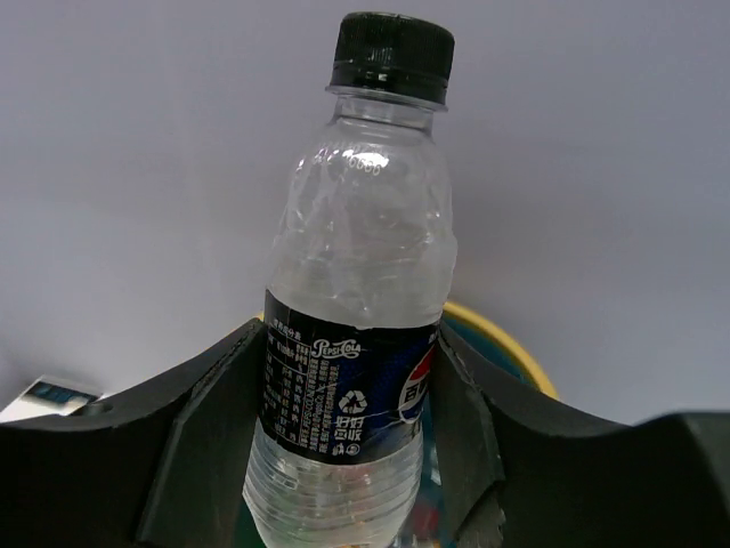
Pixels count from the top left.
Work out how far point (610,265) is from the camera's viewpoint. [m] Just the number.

0.326

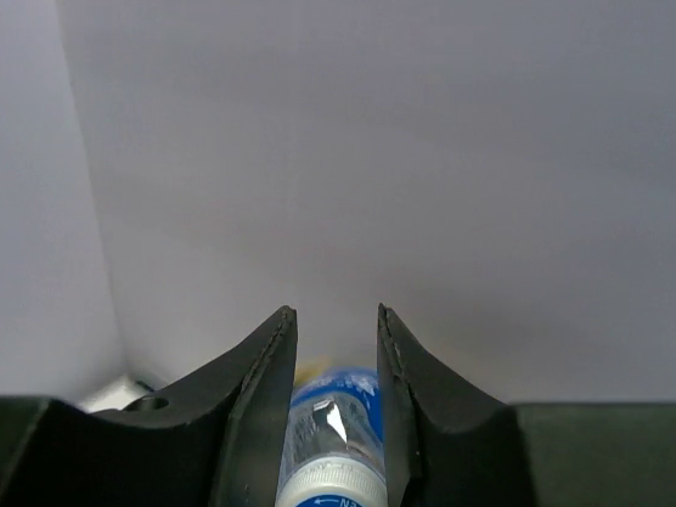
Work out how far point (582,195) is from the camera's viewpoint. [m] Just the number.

0.358

